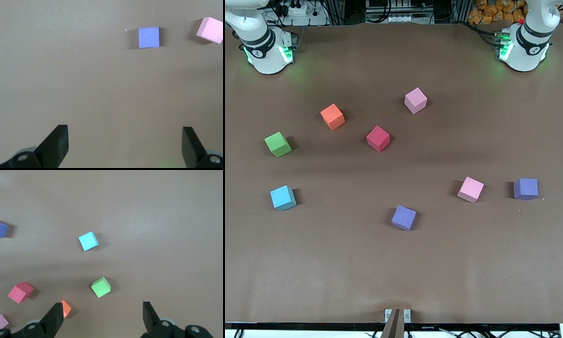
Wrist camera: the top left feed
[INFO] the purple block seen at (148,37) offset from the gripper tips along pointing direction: 41.1 centimetres
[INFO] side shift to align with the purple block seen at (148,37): right 4.1 centimetres
